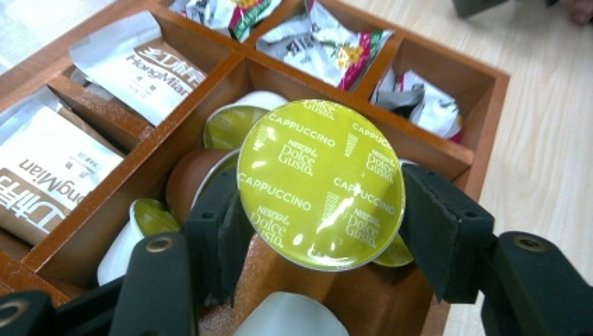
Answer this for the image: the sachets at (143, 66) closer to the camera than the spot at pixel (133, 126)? Nope
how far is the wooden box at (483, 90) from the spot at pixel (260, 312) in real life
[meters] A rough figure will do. 0.16
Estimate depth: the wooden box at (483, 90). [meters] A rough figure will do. 0.17
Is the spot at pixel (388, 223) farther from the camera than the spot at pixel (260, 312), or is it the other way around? spot at pixel (260, 312)
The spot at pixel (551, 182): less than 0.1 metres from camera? Nope
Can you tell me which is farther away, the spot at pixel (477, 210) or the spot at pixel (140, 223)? spot at pixel (140, 223)
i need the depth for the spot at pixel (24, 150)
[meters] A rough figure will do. 0.13
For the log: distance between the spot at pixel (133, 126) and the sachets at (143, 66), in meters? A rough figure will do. 0.04
